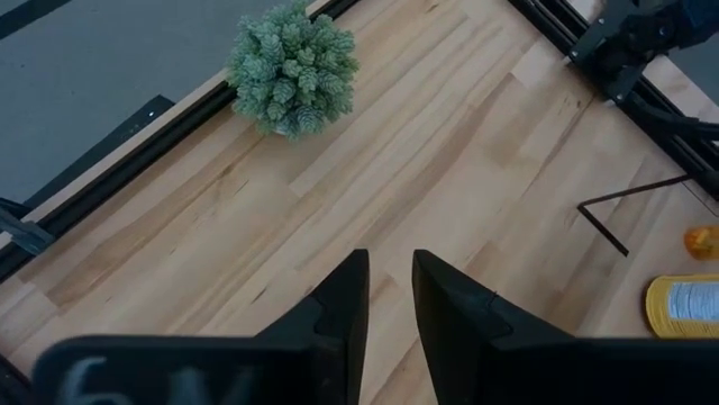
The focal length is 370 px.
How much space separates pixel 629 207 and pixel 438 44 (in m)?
0.418

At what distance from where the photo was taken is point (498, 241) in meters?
0.529

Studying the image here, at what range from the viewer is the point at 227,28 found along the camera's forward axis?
1.410m

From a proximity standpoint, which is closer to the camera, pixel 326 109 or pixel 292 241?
pixel 326 109

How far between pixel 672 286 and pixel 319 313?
449 millimetres

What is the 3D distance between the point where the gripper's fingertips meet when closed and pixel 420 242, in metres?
0.397

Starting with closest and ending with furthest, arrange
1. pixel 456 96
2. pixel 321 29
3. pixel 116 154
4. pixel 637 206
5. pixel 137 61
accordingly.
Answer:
pixel 321 29, pixel 116 154, pixel 456 96, pixel 637 206, pixel 137 61

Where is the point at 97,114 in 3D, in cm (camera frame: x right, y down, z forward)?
(-89.8, -31.1, 122.0)

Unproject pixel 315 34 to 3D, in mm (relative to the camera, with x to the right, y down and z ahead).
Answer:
(-50, -182, 385)

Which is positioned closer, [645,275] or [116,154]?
[645,275]

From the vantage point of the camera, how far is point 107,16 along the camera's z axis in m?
1.312

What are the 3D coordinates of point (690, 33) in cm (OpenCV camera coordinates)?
(45.5, -23.9, 50.0)

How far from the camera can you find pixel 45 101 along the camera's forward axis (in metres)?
1.194

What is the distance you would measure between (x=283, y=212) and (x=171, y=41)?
1240 millimetres

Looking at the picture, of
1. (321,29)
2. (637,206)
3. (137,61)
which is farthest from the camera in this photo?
(137,61)

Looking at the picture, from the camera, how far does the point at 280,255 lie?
45.0 centimetres

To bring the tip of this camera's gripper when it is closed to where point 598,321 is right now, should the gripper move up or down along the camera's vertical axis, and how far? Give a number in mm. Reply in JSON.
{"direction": "down", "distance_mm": 100}

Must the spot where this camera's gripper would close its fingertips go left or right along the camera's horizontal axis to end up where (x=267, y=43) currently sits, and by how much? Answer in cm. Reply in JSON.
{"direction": "left", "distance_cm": 10.2}

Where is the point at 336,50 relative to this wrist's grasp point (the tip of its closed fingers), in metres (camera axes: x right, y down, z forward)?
(-0.038, -0.187, 0.281)

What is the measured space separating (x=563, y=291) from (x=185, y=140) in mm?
567

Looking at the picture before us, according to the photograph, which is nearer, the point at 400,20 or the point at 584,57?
the point at 400,20

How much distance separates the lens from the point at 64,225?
1.287 ft

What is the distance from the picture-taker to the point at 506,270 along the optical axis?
0.521 m

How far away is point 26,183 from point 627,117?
1604mm

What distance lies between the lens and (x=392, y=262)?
19.03 inches

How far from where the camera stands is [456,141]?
21.63 inches

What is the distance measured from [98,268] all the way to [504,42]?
67.7cm
